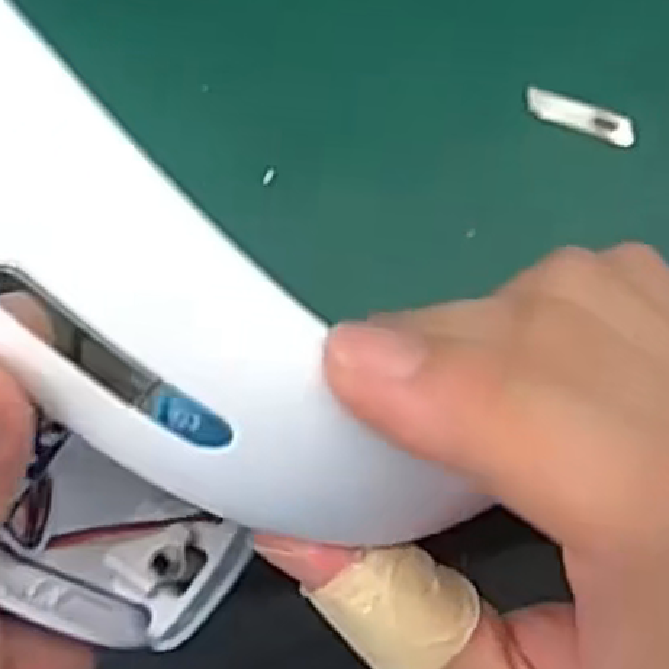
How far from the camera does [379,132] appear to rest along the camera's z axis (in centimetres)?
37.4

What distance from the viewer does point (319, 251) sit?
1.208ft

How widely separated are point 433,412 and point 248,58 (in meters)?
0.26

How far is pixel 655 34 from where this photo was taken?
0.37 metres

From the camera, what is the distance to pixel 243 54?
37.6cm

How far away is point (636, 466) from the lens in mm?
144

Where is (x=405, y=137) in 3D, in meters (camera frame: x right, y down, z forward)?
(0.024, -0.067, 0.374)

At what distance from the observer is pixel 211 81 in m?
0.37

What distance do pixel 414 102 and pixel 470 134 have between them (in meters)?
0.02

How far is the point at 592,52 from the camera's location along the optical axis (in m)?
0.37

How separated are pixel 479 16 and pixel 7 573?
0.26 meters

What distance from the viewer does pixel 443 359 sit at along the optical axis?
14.8 centimetres

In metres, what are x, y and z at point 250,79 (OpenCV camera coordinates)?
(-0.029, -0.087, 0.375)

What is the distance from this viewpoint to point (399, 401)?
145mm

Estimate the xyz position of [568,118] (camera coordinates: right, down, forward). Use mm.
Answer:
(77, -72, 368)
